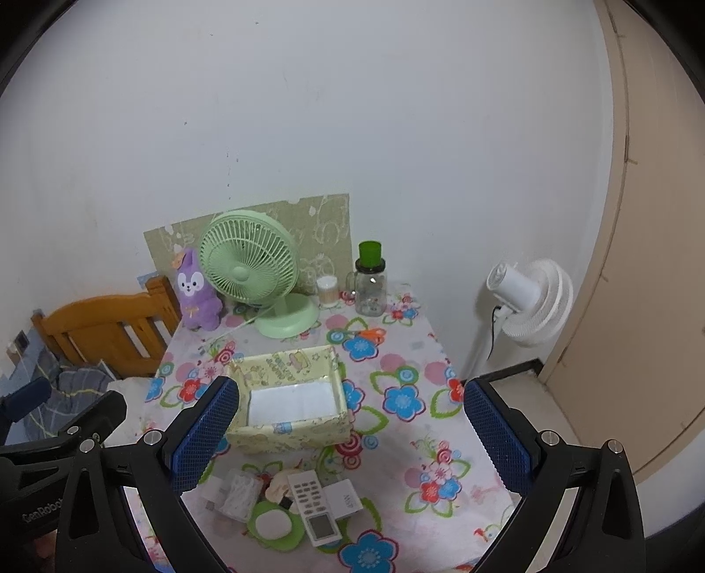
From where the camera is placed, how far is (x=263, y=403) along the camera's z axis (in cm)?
48.6

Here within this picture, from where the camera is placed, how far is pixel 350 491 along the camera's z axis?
0.329 metres

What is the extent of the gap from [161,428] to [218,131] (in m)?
0.685

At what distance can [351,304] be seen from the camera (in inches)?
29.24

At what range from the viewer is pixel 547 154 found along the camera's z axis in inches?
24.27

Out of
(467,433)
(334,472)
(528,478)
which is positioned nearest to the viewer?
(528,478)

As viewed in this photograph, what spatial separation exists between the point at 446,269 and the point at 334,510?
73.6 centimetres

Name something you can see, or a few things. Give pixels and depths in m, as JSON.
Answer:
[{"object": "pale yellow fabric box", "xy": [291, 399], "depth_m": 0.493}, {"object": "white card box", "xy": [346, 498], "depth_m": 0.319}, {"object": "white remote", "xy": [314, 507], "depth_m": 0.306}]

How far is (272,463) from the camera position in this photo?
390mm

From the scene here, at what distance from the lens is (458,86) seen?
0.496 meters

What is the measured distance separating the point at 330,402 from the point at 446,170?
638 millimetres

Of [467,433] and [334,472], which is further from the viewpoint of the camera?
[467,433]

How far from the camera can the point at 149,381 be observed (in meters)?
0.617

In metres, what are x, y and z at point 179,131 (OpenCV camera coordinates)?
(-0.420, -0.419, 0.470)

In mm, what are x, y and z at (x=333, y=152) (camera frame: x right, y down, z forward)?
(-41, -360, 583)

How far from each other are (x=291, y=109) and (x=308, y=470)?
0.735 metres

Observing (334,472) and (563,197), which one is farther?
(563,197)

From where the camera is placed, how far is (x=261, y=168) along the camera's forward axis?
578 mm
